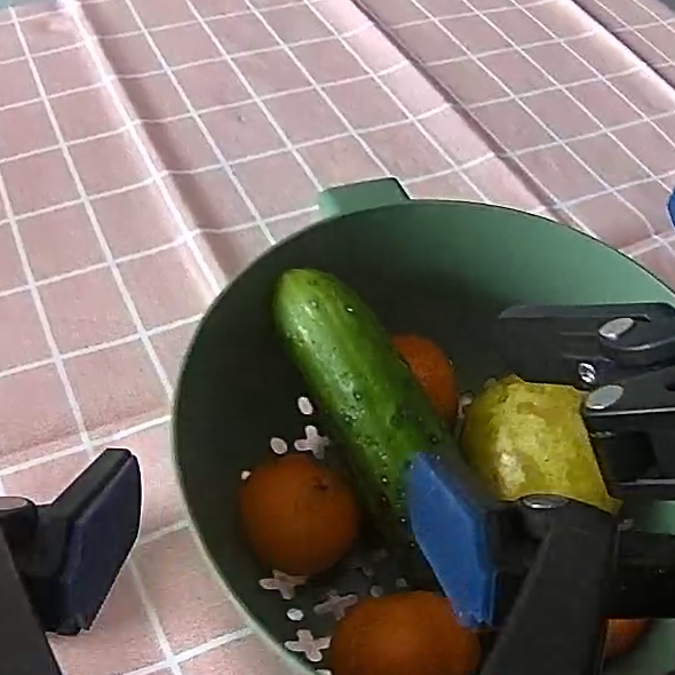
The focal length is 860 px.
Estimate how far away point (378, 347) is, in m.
0.27
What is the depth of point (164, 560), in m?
0.29
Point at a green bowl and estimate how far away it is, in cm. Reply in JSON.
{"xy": [437, 270], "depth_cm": 32.4}
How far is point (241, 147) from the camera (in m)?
0.45
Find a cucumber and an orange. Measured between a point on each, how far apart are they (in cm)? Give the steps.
Cucumber: at (367, 395), depth ≈ 26.7 cm
Orange: at (298, 508), depth ≈ 27.2 cm
Gap in the image plane ≈ 4.4 cm
Depth gap = 27.2 - 26.7 = 0.5 cm
Straight-line distance = sqrt(gap in the image plane^2 + depth gap^2) = sqrt(4.4^2 + 0.5^2) = 4.4 cm
